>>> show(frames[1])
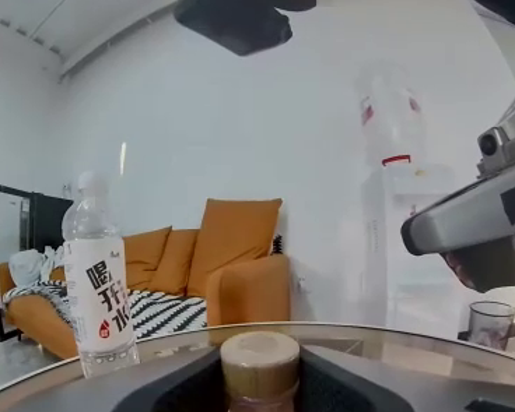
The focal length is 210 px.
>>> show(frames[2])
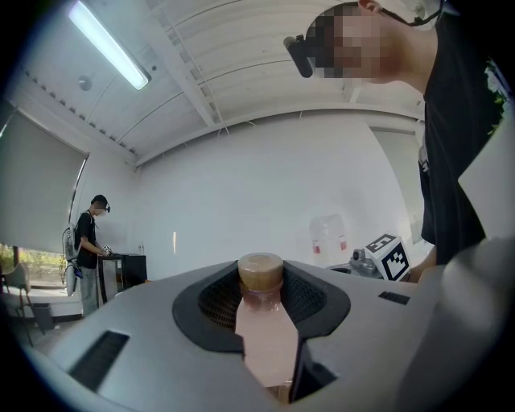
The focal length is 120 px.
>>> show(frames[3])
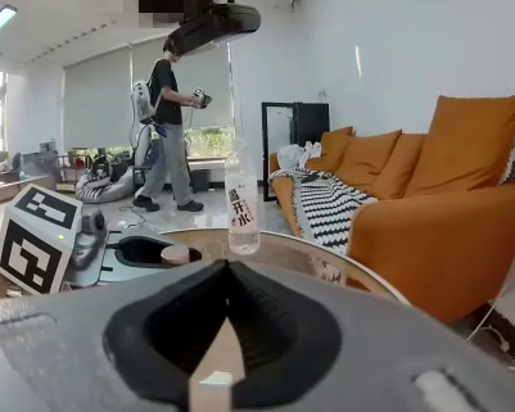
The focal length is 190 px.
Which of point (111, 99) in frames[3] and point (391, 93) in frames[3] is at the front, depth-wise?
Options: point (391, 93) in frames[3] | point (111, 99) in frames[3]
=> point (391, 93) in frames[3]
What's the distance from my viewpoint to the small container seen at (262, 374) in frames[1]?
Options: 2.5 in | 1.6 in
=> 2.5 in
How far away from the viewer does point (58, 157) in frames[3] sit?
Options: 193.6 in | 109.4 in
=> 109.4 in
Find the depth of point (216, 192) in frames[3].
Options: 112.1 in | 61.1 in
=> 112.1 in
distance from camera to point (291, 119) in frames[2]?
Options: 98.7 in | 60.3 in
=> 60.3 in
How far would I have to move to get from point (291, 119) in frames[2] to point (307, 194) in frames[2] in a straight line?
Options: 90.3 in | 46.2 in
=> 46.2 in
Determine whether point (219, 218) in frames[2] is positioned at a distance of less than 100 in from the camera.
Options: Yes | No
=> Yes
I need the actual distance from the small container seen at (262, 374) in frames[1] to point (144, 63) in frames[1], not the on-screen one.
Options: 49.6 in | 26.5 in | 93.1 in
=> 93.1 in
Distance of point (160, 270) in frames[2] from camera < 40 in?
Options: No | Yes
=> No
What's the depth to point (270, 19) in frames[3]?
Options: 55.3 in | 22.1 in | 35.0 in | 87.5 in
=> 87.5 in
